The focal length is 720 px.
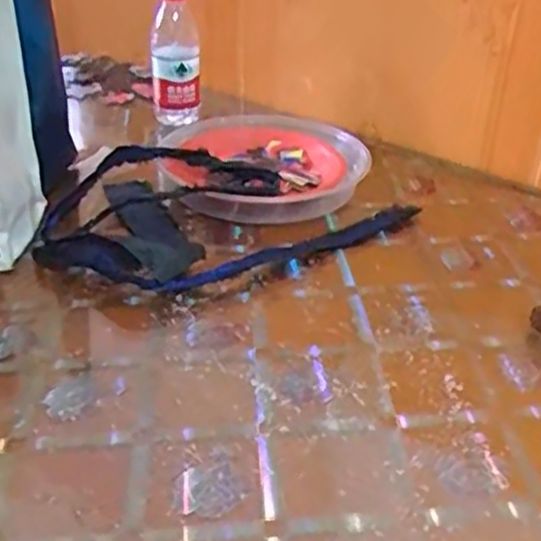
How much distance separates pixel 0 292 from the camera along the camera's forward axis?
0.628 m

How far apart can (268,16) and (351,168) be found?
0.379 metres

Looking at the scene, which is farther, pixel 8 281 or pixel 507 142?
pixel 507 142

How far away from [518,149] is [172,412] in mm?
539

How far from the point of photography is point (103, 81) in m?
1.129

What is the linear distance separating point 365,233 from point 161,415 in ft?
1.029

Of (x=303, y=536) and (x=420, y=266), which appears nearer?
(x=303, y=536)

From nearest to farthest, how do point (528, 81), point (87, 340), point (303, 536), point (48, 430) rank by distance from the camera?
point (303, 536) → point (48, 430) → point (87, 340) → point (528, 81)

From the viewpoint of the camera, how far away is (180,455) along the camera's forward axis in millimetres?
464

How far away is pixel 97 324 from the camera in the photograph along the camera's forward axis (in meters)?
0.589

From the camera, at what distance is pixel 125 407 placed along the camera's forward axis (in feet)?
1.672

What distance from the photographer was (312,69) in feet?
3.669

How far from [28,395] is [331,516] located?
9.08 inches

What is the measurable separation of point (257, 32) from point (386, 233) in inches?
19.39

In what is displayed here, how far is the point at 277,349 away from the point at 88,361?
14.4cm

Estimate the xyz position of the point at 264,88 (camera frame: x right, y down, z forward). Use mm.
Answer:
(-9, -280, 1125)

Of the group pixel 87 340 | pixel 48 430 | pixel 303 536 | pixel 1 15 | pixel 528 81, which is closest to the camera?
pixel 303 536

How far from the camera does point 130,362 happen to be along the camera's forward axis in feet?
1.783

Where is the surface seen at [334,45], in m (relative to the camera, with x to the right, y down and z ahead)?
(0.097, -0.341, 1.106)

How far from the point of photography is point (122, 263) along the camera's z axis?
0.646m

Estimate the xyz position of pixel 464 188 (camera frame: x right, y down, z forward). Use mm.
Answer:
(221, -94, 830)

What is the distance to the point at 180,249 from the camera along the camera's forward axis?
62.8 cm

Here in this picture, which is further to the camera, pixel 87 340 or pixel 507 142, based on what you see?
pixel 507 142
